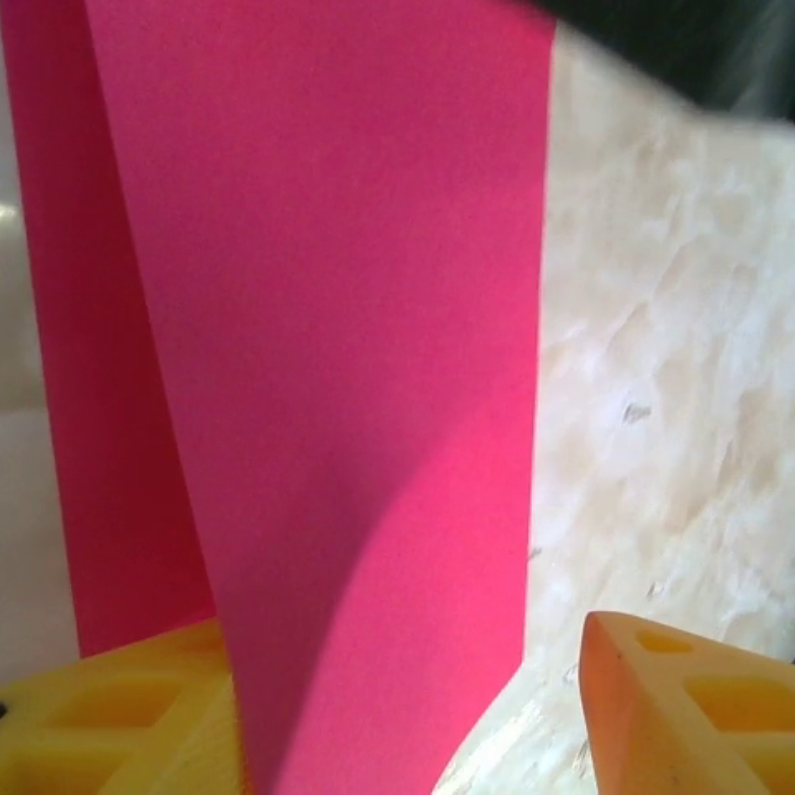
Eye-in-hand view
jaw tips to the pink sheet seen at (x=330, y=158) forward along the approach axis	4 centimetres
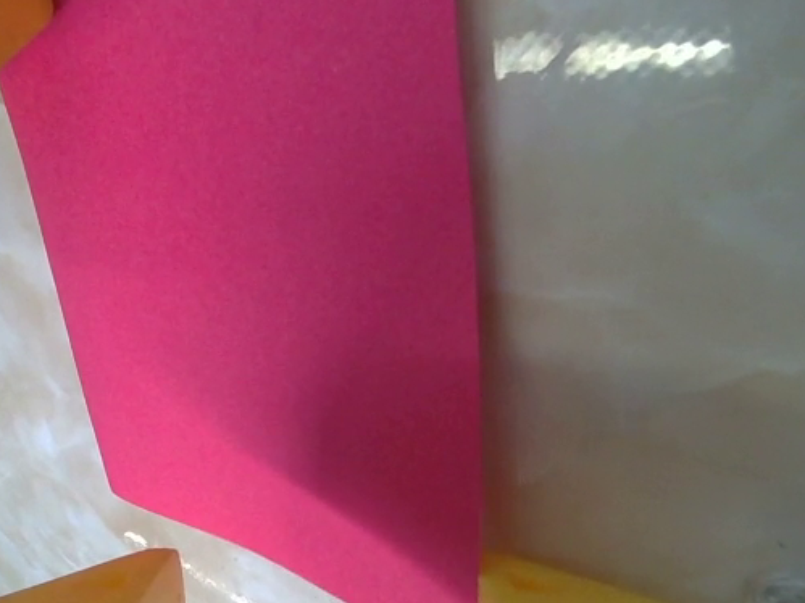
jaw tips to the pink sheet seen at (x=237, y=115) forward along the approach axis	2 centimetres
